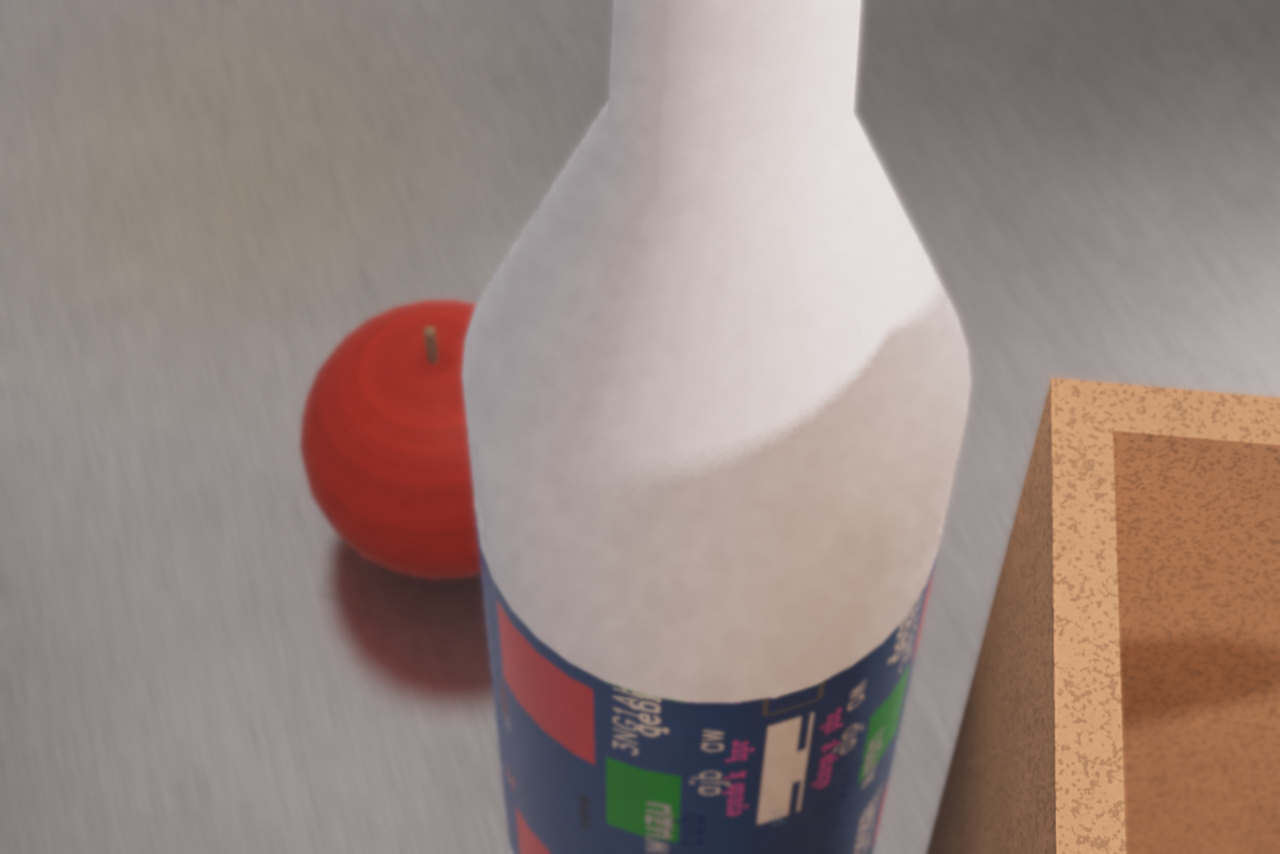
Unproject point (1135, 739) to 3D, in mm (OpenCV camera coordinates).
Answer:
(77, 49, 333)

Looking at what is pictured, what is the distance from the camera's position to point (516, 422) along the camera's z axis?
30.2 cm

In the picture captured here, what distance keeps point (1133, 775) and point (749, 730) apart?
6.3cm

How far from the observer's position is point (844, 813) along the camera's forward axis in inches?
14.91

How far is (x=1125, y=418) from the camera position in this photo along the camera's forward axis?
272mm

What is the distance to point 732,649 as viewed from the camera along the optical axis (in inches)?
12.36

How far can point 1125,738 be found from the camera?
0.333 m

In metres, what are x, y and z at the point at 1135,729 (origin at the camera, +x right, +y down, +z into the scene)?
(0.077, 0.047, 0.331)

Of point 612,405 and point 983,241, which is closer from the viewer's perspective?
point 612,405

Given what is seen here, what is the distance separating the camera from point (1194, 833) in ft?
1.170

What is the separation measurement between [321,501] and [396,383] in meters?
0.036

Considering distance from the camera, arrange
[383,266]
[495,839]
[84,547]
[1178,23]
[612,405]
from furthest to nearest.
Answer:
1. [1178,23]
2. [383,266]
3. [84,547]
4. [495,839]
5. [612,405]

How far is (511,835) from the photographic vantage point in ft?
1.389

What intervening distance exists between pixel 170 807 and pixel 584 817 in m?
0.146

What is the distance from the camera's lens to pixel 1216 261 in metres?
0.577

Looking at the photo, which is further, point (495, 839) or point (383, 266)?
point (383, 266)

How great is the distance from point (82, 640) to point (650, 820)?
0.197m

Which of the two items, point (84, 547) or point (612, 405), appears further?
point (84, 547)

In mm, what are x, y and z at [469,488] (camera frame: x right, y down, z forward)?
(-38, 14, 474)

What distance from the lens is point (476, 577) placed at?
0.517 m

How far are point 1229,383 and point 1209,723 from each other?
9.52 inches

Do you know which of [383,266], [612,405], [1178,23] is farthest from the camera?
[1178,23]

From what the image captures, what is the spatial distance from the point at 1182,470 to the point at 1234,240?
324mm
